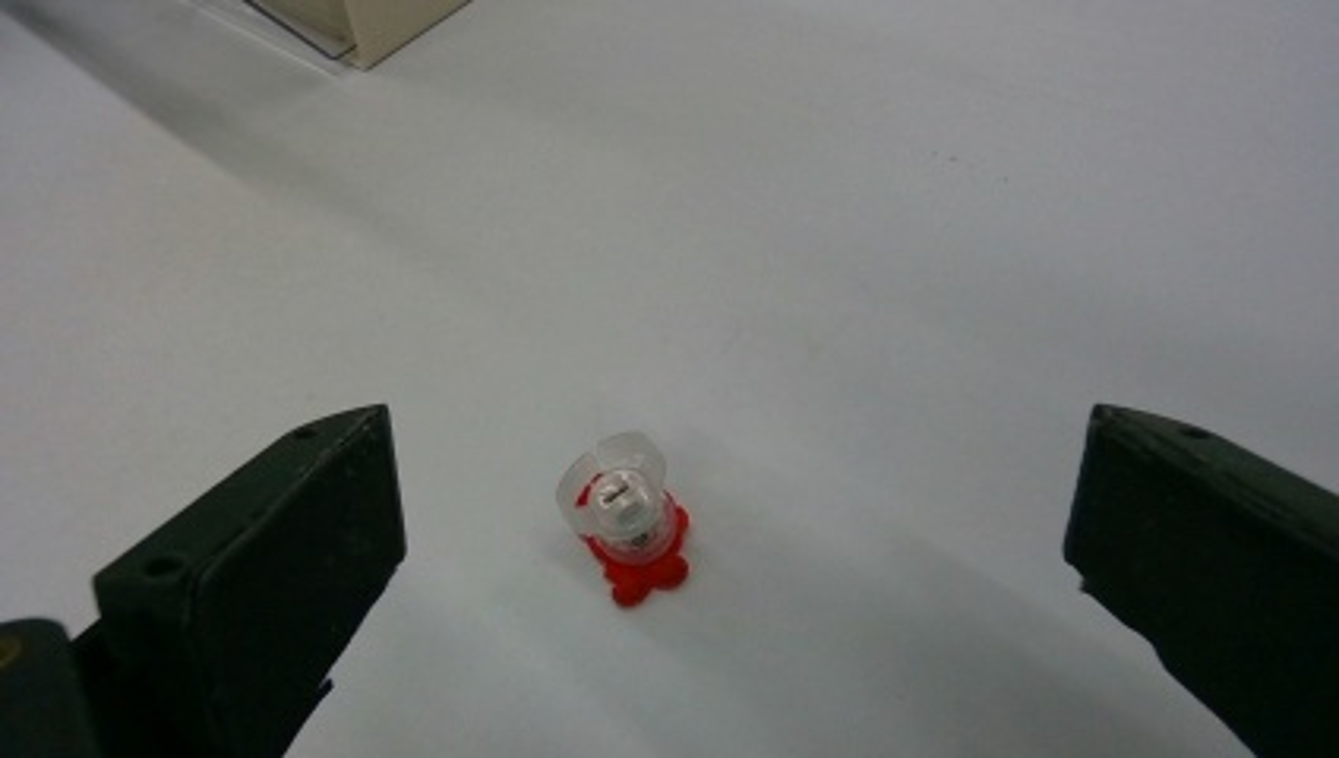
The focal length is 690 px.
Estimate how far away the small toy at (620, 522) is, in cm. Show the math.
Real span ~ 1.9 cm
Opposite edges: (584, 541), (672, 497)
Span in pixels = sqrt((672 - 584)**2 + (541 - 497)**2) = 98 px
Distance from the camera = focal length * real span / span in pixels = 690 * 1.9 / 98 = 13.4 cm
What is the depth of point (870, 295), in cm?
16.1
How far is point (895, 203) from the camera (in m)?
0.177
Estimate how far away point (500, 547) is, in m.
0.138
